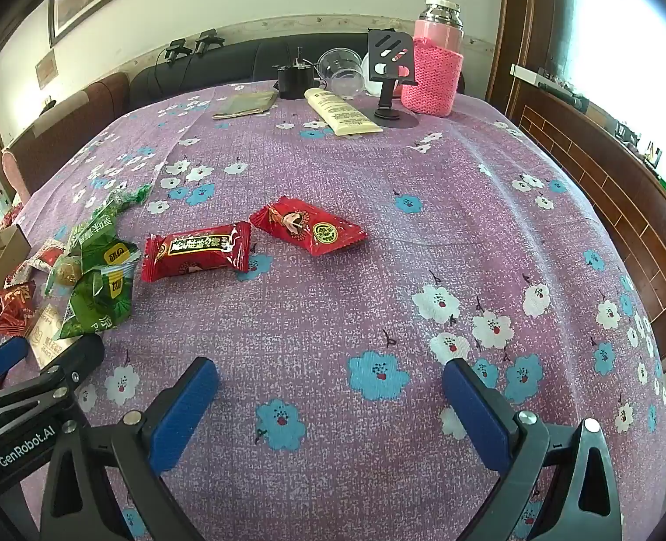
Comparing the surface at (347,253) with the surface at (450,346), the object at greater depth is the surface at (347,253).
Of the surface at (118,175) and the surface at (336,204), the one in front from the camera's view is the surface at (336,204).
In this image, the depth of the surface at (388,370) is roughly 11 cm.
From where the picture was taken, the surface at (365,128) is about 25 cm away.
